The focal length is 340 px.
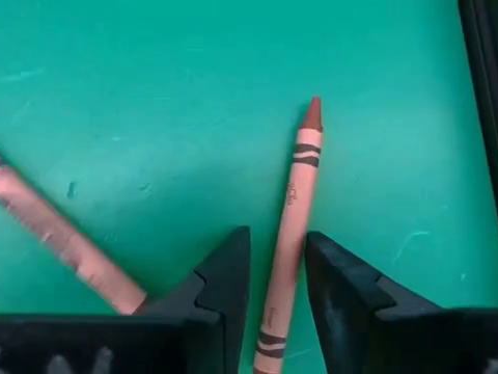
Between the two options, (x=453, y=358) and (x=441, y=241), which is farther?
(x=441, y=241)

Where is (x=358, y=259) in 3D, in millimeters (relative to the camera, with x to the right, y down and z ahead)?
(27, 18, 85)

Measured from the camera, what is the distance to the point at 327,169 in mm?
107

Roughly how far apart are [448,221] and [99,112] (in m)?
0.116

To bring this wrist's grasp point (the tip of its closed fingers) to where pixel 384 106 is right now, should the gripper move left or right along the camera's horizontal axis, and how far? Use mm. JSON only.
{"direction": "right", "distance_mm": 37}

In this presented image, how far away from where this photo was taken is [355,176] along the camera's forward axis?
0.109 m

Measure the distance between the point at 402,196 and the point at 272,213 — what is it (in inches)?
1.71

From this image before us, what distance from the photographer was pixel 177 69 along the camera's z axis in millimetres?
100

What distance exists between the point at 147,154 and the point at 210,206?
0.024 m

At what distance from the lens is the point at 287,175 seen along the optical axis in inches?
4.15

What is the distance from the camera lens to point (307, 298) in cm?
10.7

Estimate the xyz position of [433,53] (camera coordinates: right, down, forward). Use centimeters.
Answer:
(6.2, -4.5, 11.4)

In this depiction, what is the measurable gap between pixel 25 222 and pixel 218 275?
0.186 ft

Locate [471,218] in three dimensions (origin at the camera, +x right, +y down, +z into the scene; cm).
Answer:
(7.5, 1.1, 11.4)

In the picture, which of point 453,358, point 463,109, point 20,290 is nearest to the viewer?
point 453,358

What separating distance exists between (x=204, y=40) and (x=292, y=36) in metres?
0.028

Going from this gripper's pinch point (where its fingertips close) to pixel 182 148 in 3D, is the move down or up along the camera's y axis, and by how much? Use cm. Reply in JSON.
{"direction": "up", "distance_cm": 3.1}

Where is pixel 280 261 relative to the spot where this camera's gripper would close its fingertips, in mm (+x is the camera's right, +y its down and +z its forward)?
(2, 3, -9)

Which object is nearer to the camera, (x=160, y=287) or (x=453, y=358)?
(x=453, y=358)

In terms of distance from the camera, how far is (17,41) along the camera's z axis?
0.093 meters

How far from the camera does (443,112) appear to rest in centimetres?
11.4

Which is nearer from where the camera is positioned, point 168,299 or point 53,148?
point 168,299

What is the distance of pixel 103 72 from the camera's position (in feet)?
0.316

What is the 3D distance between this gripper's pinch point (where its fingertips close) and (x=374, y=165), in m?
0.042

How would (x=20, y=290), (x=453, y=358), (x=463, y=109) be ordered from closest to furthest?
(x=453, y=358) < (x=20, y=290) < (x=463, y=109)

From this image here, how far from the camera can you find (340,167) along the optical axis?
10.8 centimetres

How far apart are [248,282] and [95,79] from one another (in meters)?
0.073
